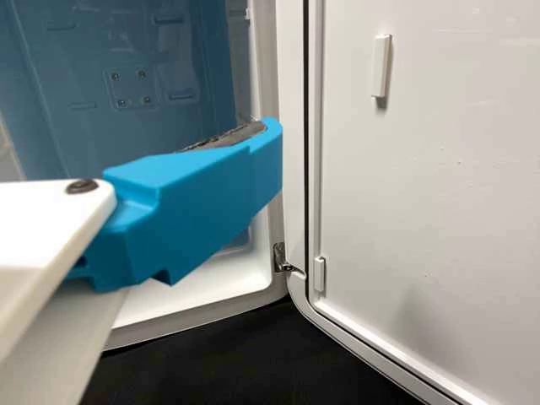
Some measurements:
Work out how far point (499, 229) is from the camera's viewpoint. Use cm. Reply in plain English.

Point (499, 229) is at a depth of 19.9 cm.

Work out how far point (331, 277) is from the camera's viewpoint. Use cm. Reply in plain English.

Point (331, 277) is at a depth of 31.5 cm.

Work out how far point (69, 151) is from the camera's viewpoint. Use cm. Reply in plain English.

Point (69, 151) is at a depth of 45.5 cm.

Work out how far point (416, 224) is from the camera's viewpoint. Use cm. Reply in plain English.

Point (416, 224) is at a depth of 23.6 cm.

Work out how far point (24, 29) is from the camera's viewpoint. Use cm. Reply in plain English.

Point (24, 29) is at a depth of 39.2 cm.

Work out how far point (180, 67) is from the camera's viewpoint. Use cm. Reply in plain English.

Point (180, 67) is at a depth of 45.4 cm.

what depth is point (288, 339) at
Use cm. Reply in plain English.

As far as I can tell, point (288, 339) is 34.9 cm from the camera.

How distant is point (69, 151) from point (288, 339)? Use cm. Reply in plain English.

Straight-line distance, point (288, 339) to point (69, 151): 34.3 cm.

